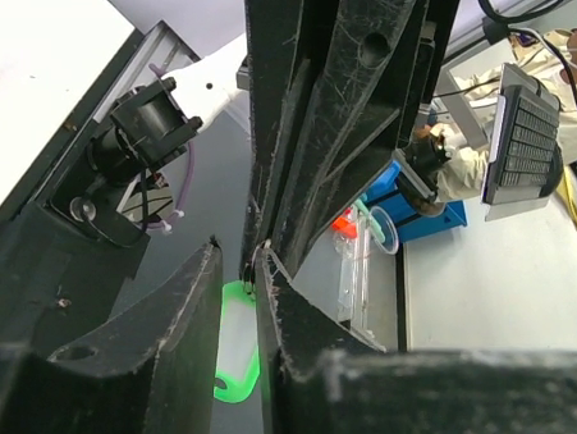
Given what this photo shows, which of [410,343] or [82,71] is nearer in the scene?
[82,71]

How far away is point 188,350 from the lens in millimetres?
84

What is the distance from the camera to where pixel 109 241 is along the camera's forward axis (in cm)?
55.4

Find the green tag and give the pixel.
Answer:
(237, 342)

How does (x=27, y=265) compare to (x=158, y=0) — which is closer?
(x=27, y=265)

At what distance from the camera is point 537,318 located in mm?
2250

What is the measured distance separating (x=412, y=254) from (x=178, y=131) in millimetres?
2546

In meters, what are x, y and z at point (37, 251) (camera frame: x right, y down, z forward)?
(-0.249, 0.035, 0.484)

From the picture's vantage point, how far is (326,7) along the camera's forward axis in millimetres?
154

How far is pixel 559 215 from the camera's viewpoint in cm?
246.8

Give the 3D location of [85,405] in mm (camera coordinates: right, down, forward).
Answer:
(-18, 17, 44)

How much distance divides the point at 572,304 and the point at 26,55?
2.288m

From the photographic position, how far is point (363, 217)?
1033mm

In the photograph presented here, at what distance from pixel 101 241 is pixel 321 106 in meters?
0.459

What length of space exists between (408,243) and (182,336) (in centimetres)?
295.3

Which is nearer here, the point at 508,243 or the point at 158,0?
the point at 158,0

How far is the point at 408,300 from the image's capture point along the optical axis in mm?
2748

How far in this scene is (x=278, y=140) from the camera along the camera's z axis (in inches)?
6.01
